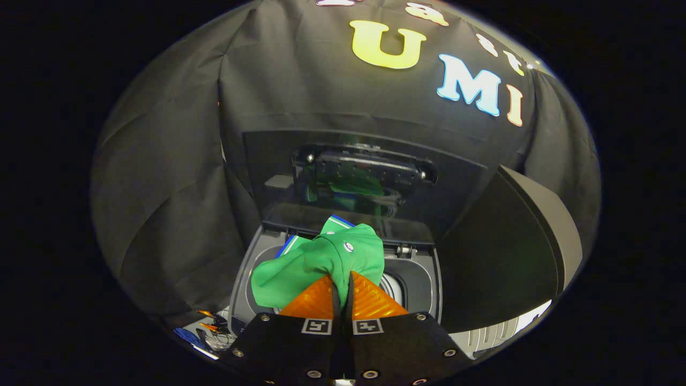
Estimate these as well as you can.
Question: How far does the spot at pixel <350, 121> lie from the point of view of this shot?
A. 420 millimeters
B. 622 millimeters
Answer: B. 622 millimeters

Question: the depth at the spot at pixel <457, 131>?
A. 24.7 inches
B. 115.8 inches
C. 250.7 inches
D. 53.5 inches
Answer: A. 24.7 inches

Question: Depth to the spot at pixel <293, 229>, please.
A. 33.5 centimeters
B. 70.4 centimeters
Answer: A. 33.5 centimeters

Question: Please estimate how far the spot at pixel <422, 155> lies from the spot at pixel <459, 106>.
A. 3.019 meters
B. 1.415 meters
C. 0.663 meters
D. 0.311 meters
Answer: C. 0.663 meters

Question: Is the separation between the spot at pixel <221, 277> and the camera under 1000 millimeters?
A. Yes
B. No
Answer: A. Yes

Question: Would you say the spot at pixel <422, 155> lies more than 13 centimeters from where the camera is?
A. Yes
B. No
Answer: A. Yes

